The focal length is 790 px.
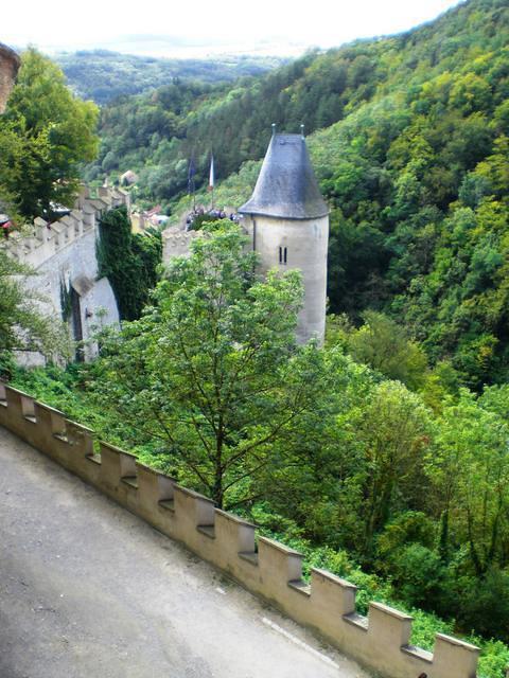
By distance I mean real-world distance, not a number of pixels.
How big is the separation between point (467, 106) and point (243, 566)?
65701 millimetres

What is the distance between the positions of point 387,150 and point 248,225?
40665 mm

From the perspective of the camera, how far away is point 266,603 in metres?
10.0

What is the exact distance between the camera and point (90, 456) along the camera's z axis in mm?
12367

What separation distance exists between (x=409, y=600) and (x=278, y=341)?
19.9 feet

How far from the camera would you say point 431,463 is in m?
17.9

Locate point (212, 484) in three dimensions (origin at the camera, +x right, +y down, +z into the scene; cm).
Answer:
(-68, 238, 1285)

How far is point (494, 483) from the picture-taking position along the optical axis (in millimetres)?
16641

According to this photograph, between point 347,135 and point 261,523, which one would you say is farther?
point 347,135

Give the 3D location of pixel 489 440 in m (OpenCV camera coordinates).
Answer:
(5.04, 2.17, 16.91)

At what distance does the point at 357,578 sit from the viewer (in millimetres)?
12836

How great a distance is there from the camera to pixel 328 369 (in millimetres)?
12227

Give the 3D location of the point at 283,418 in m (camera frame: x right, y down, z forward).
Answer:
(0.45, 1.24, 12.23)

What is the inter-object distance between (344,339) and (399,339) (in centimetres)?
455

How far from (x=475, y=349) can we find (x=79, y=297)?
33942mm

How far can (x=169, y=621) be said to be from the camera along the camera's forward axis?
965 cm

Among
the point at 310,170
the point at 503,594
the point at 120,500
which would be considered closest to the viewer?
the point at 120,500

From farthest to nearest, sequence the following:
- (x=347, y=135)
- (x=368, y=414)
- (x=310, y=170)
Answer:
1. (x=347, y=135)
2. (x=310, y=170)
3. (x=368, y=414)

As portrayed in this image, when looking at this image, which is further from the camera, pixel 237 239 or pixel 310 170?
pixel 310 170

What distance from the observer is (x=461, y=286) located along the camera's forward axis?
2196 inches

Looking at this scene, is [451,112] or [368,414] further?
[451,112]

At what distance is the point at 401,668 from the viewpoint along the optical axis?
870cm

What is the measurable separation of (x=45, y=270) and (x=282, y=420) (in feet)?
40.2
